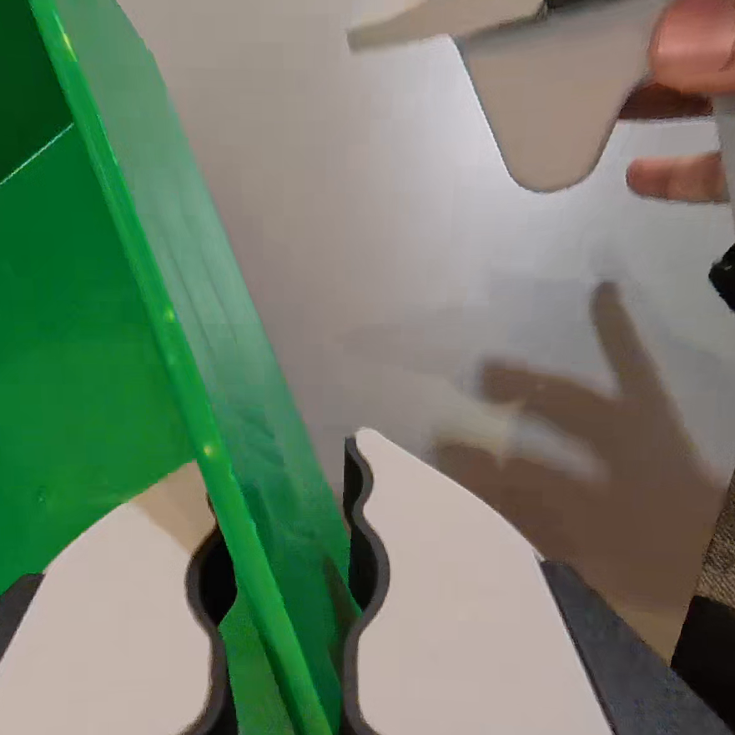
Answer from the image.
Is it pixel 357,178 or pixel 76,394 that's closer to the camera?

pixel 76,394

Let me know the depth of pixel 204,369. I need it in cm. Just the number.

10.7

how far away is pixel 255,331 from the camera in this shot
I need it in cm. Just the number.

18.3

